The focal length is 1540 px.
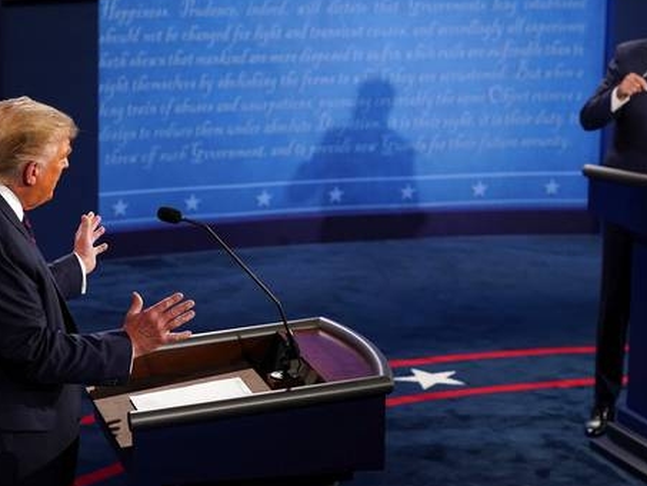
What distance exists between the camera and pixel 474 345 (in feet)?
24.0

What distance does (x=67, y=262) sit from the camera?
12.3 ft

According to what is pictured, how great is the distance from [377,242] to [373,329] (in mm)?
2147

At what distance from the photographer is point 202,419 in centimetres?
318

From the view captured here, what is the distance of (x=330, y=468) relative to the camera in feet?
10.9

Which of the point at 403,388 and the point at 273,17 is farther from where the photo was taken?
the point at 273,17

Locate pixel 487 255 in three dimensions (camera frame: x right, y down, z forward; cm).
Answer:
(100, 7, 936)

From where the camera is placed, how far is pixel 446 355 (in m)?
7.14

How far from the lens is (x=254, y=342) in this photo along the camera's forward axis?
3.75 m

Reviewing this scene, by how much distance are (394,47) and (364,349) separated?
6130mm

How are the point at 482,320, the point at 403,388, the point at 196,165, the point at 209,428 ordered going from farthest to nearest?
the point at 196,165
the point at 482,320
the point at 403,388
the point at 209,428

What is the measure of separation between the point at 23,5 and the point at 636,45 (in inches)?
149

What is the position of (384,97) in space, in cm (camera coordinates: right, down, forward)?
(38, -91, 962)

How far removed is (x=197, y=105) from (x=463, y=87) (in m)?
1.75

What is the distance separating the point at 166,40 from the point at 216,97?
0.47m

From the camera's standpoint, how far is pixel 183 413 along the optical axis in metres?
3.16

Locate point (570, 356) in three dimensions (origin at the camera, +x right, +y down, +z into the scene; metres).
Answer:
(1.15, 0.53, 7.16)

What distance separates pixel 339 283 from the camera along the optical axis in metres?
8.53

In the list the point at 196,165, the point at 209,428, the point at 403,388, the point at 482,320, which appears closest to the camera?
the point at 209,428

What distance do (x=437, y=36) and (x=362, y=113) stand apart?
68 centimetres

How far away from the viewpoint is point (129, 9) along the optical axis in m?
8.85

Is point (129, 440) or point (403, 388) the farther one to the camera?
point (403, 388)

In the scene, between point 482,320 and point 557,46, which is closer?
point 482,320
